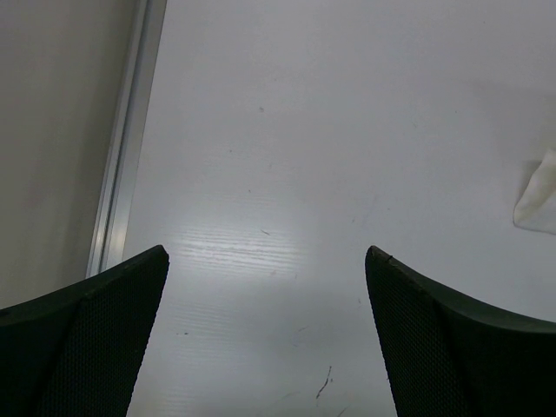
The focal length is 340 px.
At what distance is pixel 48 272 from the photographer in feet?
1.407

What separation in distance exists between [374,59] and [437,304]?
1.593ft

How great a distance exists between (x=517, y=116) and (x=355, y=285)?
338 mm

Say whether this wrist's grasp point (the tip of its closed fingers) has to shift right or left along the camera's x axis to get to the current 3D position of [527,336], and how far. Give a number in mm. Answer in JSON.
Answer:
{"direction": "right", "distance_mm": 44}

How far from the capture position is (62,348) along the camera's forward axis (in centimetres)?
7.7

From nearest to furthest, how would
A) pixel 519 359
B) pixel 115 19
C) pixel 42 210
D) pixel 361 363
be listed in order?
pixel 519 359
pixel 361 363
pixel 42 210
pixel 115 19

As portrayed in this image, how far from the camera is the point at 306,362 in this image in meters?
0.410

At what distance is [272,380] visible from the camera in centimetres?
40.5

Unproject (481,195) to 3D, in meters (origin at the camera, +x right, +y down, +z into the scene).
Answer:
(0.275, -0.023, 0.458)

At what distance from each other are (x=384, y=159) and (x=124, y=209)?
0.352 m

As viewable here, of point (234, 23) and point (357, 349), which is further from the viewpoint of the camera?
point (234, 23)

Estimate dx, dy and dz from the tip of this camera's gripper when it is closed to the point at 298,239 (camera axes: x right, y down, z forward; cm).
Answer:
(3.2, 1.8, 28.9)

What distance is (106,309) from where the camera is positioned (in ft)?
0.314

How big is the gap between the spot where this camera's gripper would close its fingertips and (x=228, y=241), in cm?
29.2

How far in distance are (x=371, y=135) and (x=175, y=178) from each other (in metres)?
0.270

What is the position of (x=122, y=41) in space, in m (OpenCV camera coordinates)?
(-0.226, -0.249, 0.492)

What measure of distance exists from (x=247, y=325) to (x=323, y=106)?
308 millimetres

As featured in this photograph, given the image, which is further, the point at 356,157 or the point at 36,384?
the point at 356,157

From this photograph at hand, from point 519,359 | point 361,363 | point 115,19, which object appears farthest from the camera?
point 115,19

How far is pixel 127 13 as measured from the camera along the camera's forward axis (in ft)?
1.640

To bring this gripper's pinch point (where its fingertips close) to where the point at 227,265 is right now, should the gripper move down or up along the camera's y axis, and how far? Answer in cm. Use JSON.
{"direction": "down", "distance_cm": 5.0}

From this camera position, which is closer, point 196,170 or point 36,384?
point 36,384

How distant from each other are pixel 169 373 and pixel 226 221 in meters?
0.194

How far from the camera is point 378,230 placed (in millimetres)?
444

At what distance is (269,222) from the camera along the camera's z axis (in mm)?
441

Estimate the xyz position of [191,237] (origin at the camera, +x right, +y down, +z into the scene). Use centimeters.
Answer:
(-11.0, 3.3, 43.4)

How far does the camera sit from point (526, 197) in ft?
1.506
